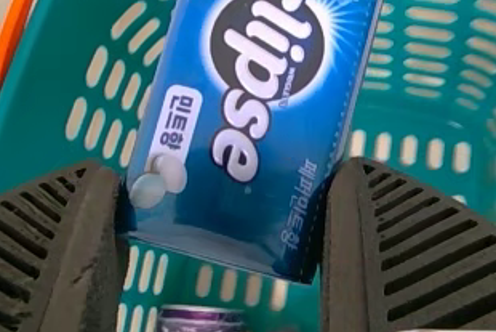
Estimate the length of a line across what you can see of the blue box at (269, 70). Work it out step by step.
Real size ≈ 3.7 cm
Edges: (165, 45), (355, 92)
Size in pixels = sqrt((355 - 165)^2 + (92 - 45)^2) = 196 px
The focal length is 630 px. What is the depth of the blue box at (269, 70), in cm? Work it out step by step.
Distance from the camera = focal length * real size / size in pixels = 630 * 3.7 / 196 = 11.9 cm
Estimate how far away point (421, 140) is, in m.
0.439
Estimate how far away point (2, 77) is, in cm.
27.3
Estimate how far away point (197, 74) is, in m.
0.117
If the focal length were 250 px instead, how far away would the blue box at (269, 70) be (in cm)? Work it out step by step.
Distance from the camera = focal length * real size / size in pixels = 250 * 3.7 / 196 = 4.7 cm
